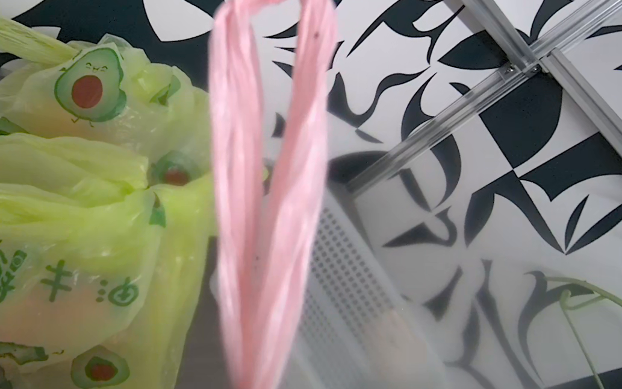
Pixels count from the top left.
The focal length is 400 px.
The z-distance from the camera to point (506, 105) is 85.2 centimeters.
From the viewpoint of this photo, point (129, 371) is 32.4 centimeters away.
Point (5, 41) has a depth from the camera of 35.1 centimeters.
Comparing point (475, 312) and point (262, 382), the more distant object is point (475, 312).
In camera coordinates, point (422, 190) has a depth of 93.0 centimeters.
